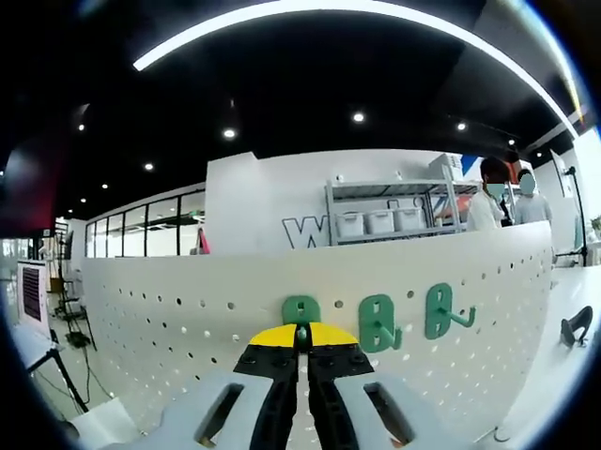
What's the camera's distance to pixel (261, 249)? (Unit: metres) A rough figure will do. 2.55 metres.
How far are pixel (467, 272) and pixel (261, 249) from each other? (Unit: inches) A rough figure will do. 100 inches.
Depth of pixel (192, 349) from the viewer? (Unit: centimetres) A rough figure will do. 13 centimetres.
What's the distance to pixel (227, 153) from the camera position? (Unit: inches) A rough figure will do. 106 inches.
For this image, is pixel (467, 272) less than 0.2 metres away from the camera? Yep.
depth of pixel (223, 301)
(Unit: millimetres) 131 millimetres.
